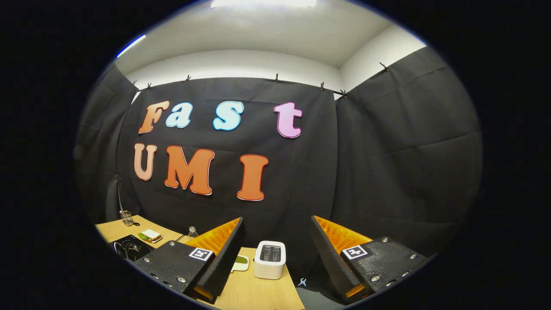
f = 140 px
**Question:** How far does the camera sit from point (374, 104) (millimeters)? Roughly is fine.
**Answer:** 615

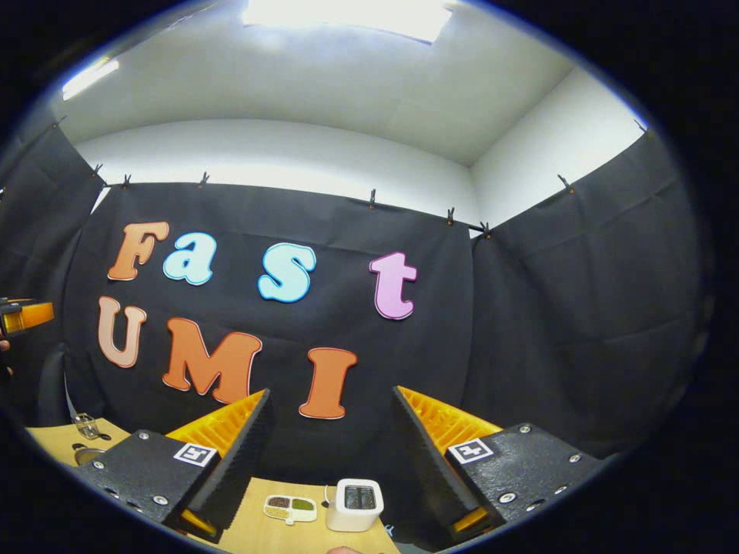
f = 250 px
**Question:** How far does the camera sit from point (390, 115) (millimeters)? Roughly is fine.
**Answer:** 1681

